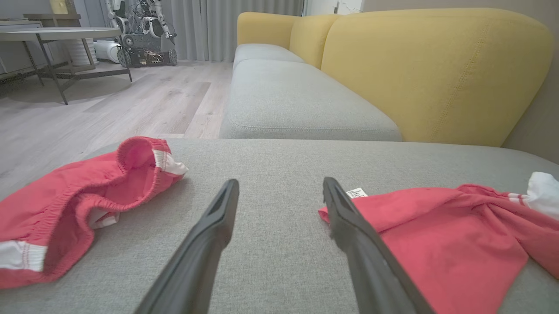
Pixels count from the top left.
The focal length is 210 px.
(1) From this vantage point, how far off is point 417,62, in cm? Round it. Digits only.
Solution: 66
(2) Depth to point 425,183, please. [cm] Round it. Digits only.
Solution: 32
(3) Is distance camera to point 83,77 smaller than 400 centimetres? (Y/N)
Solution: Y
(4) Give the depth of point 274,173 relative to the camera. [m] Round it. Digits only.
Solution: 0.32
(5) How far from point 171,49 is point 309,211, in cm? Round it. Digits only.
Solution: 340
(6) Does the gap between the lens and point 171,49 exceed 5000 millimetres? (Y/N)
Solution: N
